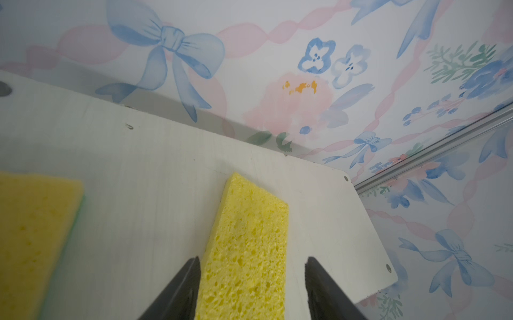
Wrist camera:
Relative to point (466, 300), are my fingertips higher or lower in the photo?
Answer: higher
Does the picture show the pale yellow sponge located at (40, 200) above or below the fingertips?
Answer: above
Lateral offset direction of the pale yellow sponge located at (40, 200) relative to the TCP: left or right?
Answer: left
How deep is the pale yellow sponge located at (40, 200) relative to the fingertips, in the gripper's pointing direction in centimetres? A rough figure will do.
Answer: 2
